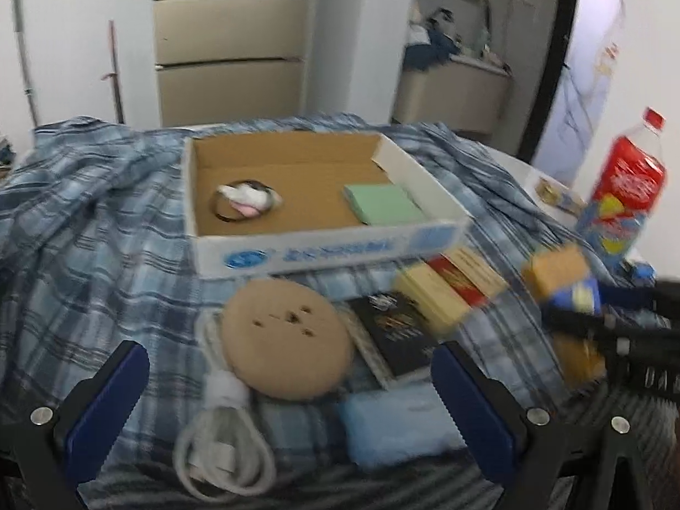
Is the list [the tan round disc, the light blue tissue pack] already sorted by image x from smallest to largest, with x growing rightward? Yes.
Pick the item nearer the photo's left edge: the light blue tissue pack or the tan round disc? The tan round disc.
